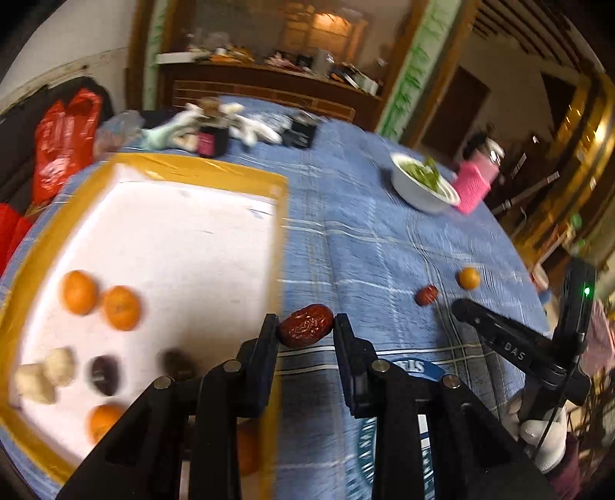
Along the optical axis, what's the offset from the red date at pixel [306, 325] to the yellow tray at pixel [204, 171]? roughly 0.122 m
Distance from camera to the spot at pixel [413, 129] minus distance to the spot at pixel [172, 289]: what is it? roughly 0.944 m
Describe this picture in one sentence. A black gripper holds a small reddish-brown fruit over a table with a blue cloth, beside a yellow-rimmed white tray with several small items in it, while a second gripper reaches in from the right.
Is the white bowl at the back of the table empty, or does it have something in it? It has something green and leafy in it.
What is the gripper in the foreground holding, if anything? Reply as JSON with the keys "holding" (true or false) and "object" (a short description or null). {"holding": true, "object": "wrinkled reddish-brown fruit that looks like a red date"}
